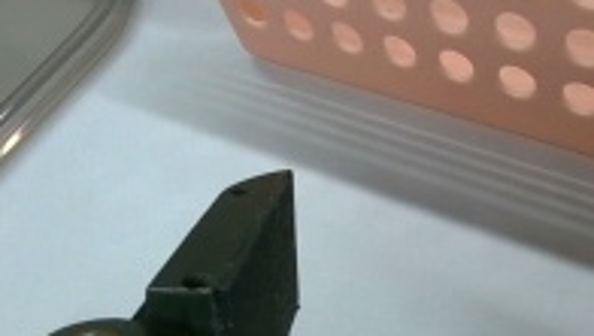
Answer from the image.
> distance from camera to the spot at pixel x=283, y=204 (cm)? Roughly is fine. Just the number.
10
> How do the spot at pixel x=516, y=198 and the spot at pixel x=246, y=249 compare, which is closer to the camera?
spot at pixel x=246, y=249
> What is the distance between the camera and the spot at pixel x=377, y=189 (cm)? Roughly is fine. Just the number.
16
